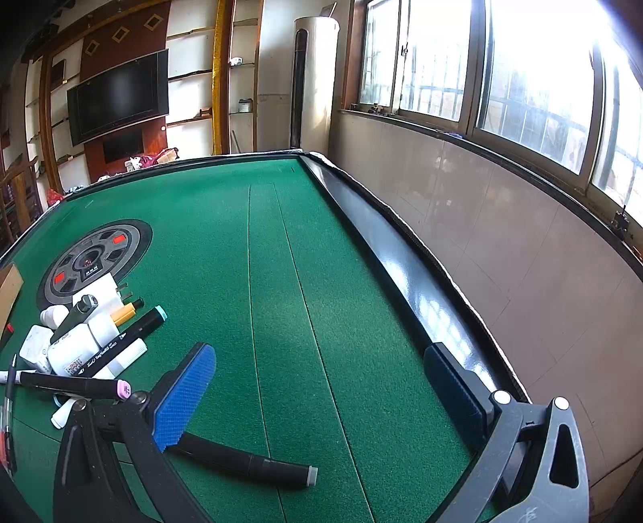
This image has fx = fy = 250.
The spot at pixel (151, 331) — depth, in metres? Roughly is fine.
About 0.18 metres.

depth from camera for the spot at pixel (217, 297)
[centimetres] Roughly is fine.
About 23 centimetres.

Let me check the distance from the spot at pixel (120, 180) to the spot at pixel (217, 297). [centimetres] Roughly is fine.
About 66 centimetres.

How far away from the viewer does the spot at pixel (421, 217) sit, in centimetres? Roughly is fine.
About 116 centimetres.

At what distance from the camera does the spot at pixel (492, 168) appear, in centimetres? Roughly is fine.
About 69 centimetres.

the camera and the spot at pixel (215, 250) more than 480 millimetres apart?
Nope.

